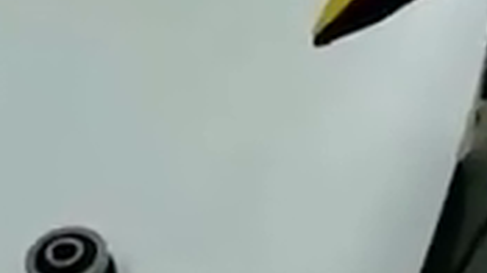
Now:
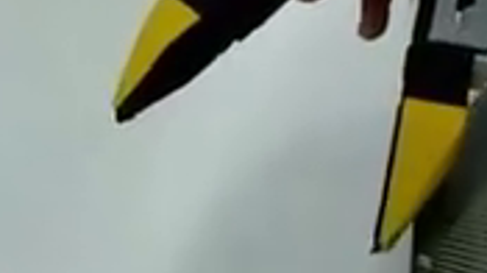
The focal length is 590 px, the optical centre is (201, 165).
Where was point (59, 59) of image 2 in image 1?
[162, 58]
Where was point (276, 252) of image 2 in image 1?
[316, 216]
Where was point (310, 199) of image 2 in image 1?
[356, 174]
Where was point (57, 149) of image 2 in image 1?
[147, 130]
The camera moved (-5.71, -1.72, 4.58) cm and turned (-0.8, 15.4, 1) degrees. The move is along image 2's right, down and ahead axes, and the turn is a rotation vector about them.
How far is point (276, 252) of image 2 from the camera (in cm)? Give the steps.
Match in image 1: (316, 216)
Lens distortion: small
With the camera's turn undone = (316, 216) rotated by (0.8, -15.4, -1) degrees = (157, 206)
Disparity in x = 157 - 276 = -119 px
Pixels from centre = 157 - 201 = -44 px
Depth = (focal length * move right - pixels from centre * move ahead) / disparity = (590 * (-5.71) - (-44) * 4.58) / (-119) = (-3368.9 - (-201.52)) / (-119) = -3167.38 / (-119) = 26.6 cm
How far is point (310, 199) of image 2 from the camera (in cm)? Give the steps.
Match in image 1: (356, 174)
Lens distortion: small
With the camera's turn undone = (356, 174) rotated by (0.8, -15.4, -1) degrees = (194, 164)
Disparity in x = 194 - 310 = -116 px
Pixels from centre = 194 - 201 = -7 px
Depth = (focal length * move right - pixels from centre * move ahead) / disparity = (590 * (-5.71) - (-7) * 4.58) / (-116) = (-3368.9 - (-32.06)) / (-116) = -3336.84 / (-116) = 28.8 cm
